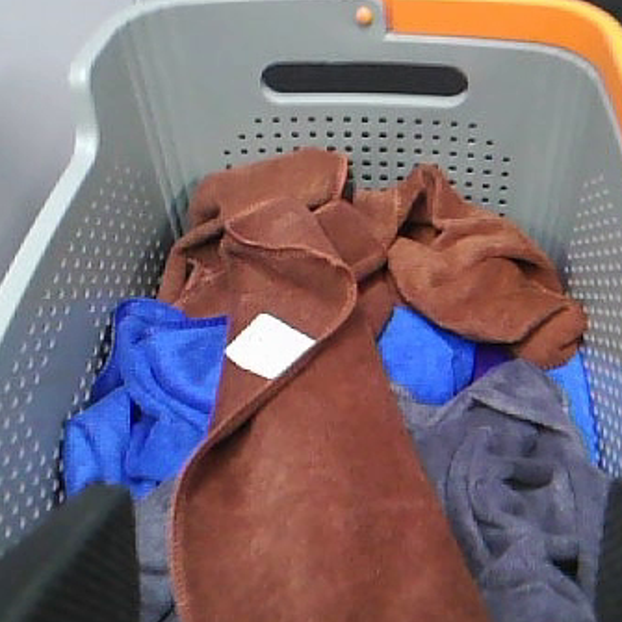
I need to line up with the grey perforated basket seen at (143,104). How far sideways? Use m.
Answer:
0.112m left.
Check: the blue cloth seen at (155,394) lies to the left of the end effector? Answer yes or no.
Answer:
Yes.
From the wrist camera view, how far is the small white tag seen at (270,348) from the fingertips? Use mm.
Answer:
290mm.
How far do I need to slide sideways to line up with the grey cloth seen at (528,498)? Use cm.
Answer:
7.3cm right.
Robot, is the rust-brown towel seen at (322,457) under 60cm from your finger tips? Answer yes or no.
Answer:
Yes.
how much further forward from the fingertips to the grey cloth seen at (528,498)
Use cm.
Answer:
23.4cm.
